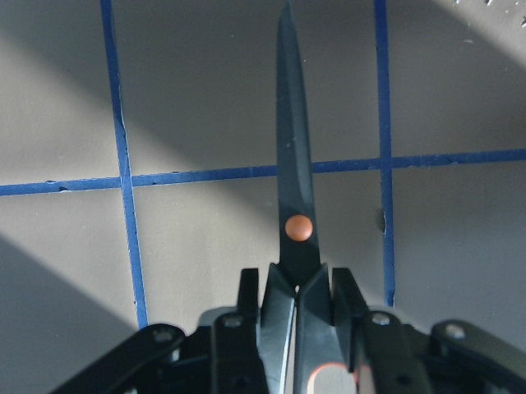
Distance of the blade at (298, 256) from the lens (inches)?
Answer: Around 5.7 inches.
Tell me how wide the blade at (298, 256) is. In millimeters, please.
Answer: Around 12 millimeters.
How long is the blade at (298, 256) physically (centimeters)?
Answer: Around 10.2 centimeters.
